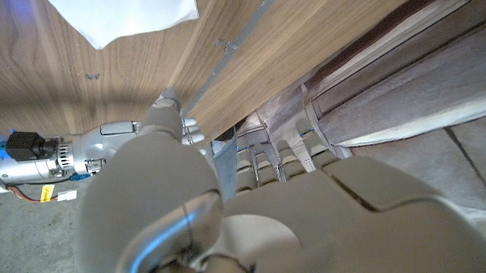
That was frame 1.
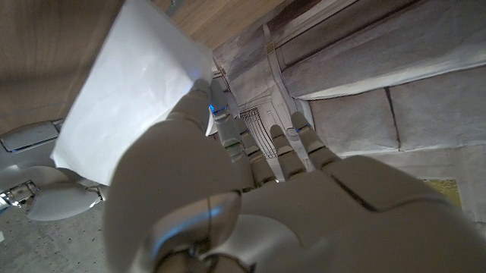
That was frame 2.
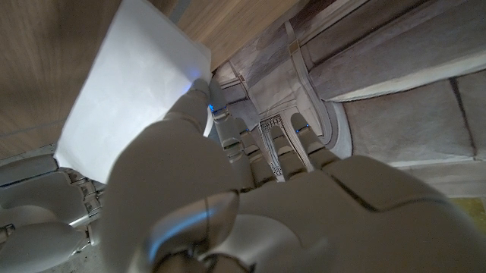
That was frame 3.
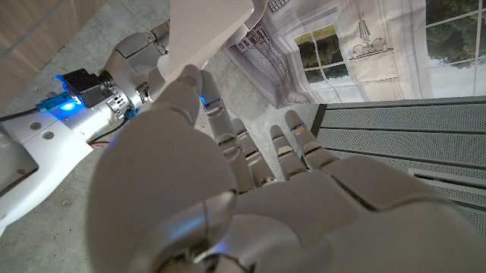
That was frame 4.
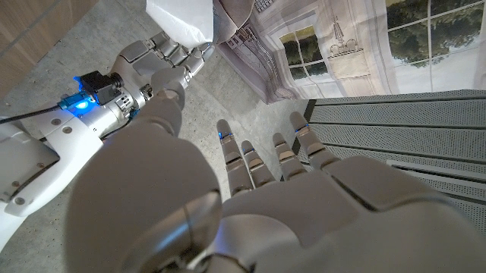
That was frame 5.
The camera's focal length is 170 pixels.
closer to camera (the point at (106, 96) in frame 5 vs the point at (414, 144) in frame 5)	the point at (106, 96) in frame 5
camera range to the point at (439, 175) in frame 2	35.2 cm
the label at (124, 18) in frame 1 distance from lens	21.9 cm
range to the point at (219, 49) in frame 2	53.2 cm
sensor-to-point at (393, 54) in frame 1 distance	33.6 cm
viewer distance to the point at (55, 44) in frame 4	50.4 cm
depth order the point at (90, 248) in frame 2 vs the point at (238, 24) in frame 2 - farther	the point at (90, 248) in frame 2
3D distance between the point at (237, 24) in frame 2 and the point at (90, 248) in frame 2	82.6 cm
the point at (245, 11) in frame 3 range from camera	29.8 cm
